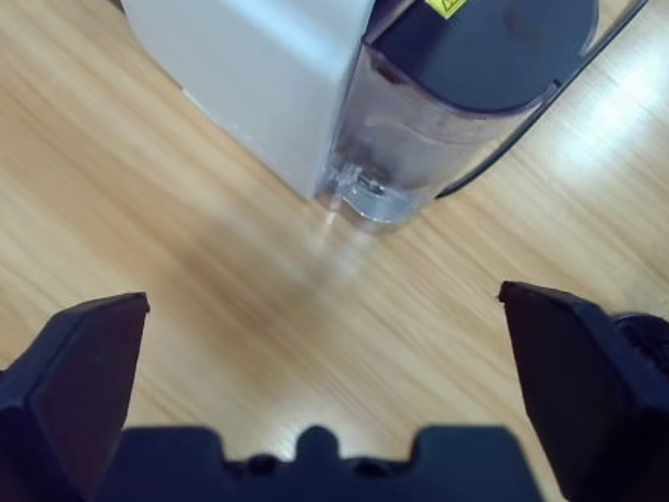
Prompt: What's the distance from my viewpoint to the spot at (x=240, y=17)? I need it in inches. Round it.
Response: 9

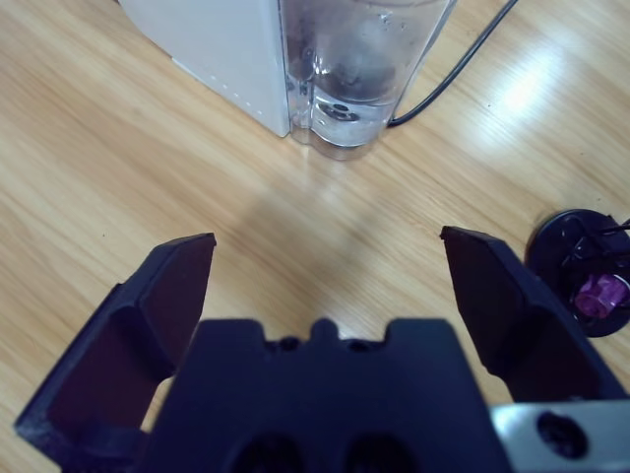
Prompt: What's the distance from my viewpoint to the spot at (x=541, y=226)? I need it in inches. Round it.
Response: 10

